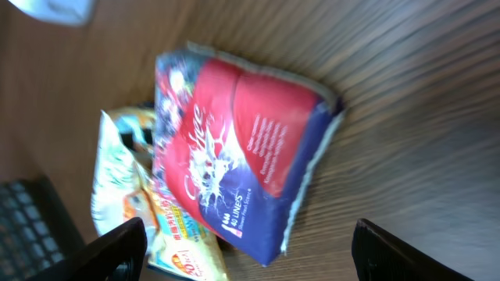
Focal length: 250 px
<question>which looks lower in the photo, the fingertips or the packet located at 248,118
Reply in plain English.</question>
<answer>In the photo, the fingertips appear lower than the packet located at 248,118.</answer>
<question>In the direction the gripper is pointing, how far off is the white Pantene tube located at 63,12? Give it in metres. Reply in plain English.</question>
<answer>Counting only the direction the gripper points, the white Pantene tube located at 63,12 is ahead of the jaw tips by 0.235 m.</answer>
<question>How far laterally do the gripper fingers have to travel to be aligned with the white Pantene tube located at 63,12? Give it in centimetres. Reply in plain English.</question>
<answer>The arm's lateral step to align the jaws with the white Pantene tube located at 63,12 is 20.3 cm to the left.</answer>
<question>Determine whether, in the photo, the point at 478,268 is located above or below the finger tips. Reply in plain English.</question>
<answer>The point at 478,268 appears below the finger tips in the photo.</answer>
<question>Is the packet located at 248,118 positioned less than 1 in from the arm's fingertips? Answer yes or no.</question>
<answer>no</answer>
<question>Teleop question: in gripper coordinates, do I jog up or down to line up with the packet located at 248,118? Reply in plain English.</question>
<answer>To aim directly at the packet located at 248,118, the end effector must shift, in its own frame, up.</answer>
